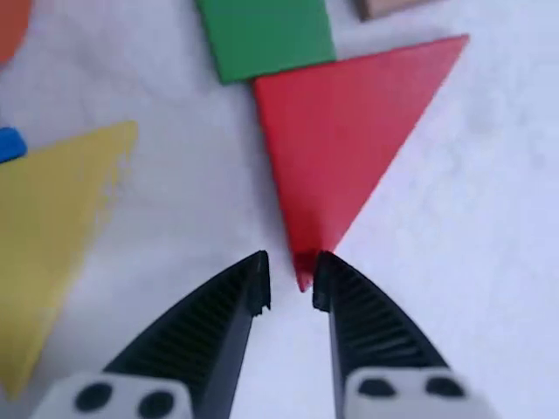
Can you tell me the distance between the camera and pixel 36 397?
128 mm

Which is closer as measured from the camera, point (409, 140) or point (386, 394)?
point (386, 394)

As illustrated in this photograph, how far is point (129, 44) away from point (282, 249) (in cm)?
7.6

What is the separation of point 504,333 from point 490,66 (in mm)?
97

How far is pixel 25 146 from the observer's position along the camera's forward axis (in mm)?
114

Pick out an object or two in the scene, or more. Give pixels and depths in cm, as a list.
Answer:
- red triangle (341, 131): 11.8 cm

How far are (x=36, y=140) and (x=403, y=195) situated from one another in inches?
4.49

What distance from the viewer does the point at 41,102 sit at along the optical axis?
0.113 m

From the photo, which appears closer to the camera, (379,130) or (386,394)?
(386,394)

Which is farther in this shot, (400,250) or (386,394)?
(400,250)

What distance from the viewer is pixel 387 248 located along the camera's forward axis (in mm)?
136

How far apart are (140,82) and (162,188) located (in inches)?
1.25

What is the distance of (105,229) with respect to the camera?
0.398 feet

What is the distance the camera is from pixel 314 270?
126mm

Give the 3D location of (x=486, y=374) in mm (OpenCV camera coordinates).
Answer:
(76, 63, 152)

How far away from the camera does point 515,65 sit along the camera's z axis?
129mm

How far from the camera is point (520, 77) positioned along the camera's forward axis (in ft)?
0.428

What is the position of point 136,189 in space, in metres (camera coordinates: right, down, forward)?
(-0.046, -0.006, 0.120)
